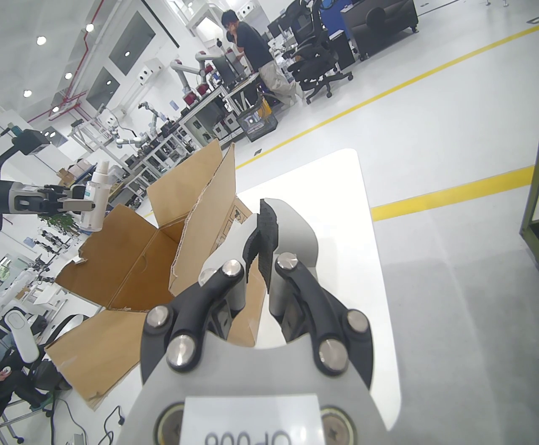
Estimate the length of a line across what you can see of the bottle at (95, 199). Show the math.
True span ≈ 13.7 cm
Endpoints: (89, 231), (103, 161)
Span in the image = √((103 - 89)² + (231 - 161)²) = 71 px
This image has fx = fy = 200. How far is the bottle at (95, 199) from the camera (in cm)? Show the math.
Distance = focal length · true span / span in the image = 200 · 13.7 / 71 = 38.6 cm
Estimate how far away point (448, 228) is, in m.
0.846
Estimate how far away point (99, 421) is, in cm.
40.8
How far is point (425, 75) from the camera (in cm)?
169.6
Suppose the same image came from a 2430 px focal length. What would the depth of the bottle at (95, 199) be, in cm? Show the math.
Distance = focal length · true span / span in the image = 2430 · 13.7 / 71 = 468.9 cm
